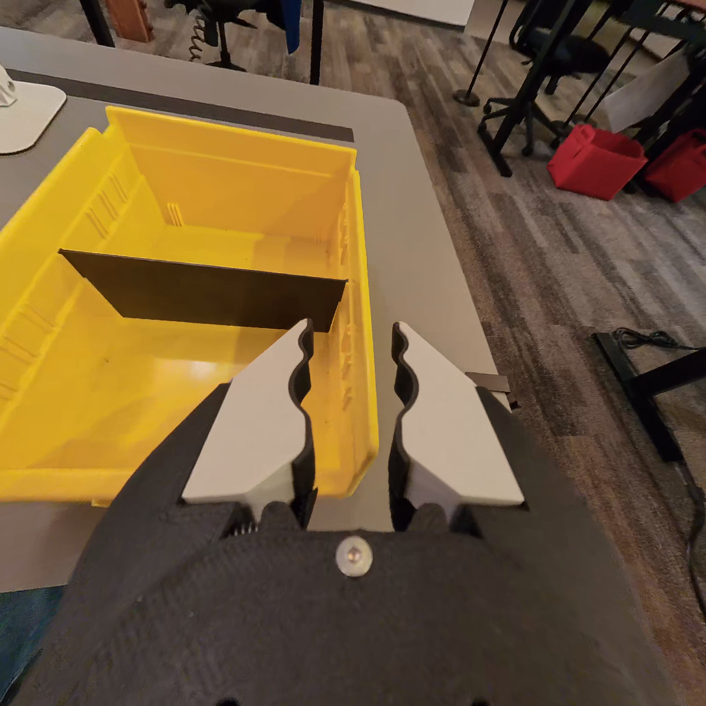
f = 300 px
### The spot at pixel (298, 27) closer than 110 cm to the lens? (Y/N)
N

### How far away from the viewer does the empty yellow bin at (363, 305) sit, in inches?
7.3 in, roughly.

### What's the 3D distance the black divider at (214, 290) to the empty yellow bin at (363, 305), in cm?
Best guess: 12.6 cm.

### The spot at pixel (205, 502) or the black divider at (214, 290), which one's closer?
That would be the spot at pixel (205, 502).

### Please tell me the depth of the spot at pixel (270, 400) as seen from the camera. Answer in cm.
I'd estimate 8.6 cm.

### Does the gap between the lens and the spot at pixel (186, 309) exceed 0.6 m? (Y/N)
N

